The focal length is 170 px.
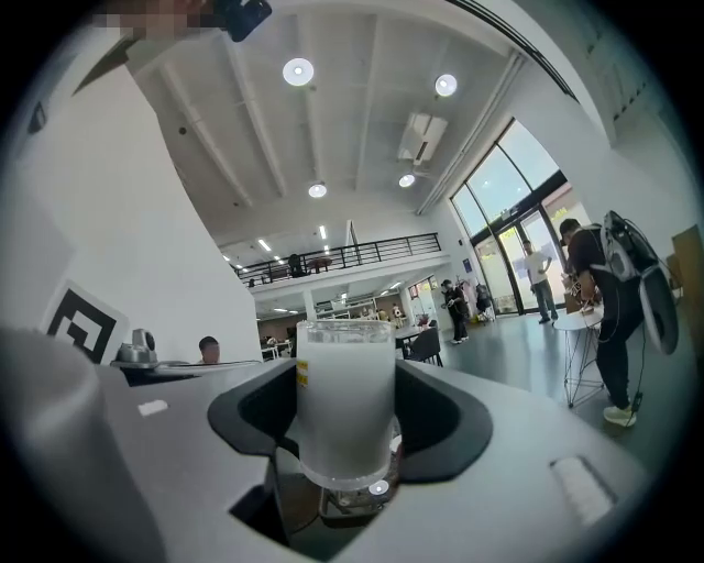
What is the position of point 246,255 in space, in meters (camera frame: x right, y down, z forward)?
(-4.799, -1.175, 6.991)

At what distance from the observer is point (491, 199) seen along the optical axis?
3474 millimetres

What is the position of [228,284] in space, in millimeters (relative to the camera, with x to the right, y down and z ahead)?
(-1982, 57, 2357)

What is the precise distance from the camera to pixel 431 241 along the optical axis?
18.822 feet

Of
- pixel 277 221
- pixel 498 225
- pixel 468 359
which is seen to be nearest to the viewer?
pixel 468 359

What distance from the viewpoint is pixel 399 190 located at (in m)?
5.857

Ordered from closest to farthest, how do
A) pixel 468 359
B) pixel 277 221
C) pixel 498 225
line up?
pixel 468 359, pixel 498 225, pixel 277 221

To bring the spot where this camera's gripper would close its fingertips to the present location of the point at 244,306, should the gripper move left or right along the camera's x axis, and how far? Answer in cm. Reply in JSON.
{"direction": "left", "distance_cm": 194.4}

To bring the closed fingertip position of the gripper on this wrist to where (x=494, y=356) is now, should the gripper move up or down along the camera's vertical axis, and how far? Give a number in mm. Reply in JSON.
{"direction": "down", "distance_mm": 1130}

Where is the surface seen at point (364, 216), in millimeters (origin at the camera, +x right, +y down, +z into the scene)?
(544, -2355, 5780)

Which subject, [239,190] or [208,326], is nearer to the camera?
[208,326]

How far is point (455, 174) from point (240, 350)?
687.4 cm

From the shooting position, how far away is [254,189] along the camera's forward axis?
15.475 feet

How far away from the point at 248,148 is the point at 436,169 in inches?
224.21

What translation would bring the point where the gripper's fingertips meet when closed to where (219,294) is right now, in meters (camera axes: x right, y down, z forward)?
(-1.886, 0.142, 1.940)

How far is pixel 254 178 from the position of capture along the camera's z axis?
4332 mm

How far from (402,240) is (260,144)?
17.452 feet

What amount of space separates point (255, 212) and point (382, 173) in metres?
4.691

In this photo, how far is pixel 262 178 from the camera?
4425 mm

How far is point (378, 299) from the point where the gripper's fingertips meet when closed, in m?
7.749

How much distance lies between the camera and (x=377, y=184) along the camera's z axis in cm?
543.7

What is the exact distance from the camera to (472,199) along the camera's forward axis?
162.49 inches

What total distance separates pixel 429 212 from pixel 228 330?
280.14 inches

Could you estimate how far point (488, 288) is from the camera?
4.236 m

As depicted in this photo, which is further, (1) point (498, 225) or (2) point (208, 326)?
(1) point (498, 225)

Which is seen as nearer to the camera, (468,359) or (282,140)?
(468,359)

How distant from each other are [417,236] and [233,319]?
5.866 m
